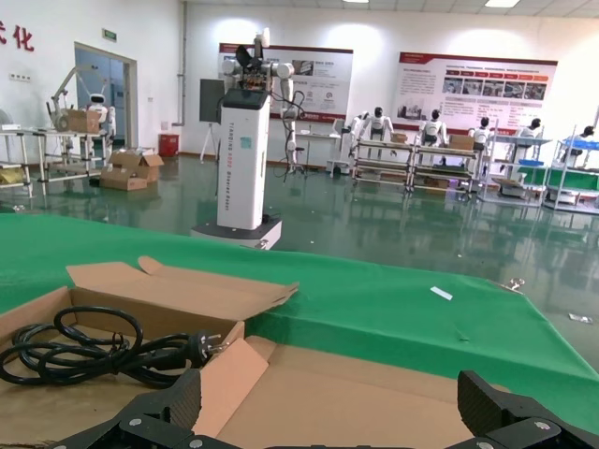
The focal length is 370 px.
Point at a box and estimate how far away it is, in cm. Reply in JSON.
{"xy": [459, 142], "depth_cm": 569.9}
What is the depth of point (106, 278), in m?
0.555
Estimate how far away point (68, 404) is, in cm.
35.1
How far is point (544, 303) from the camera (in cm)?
248.0
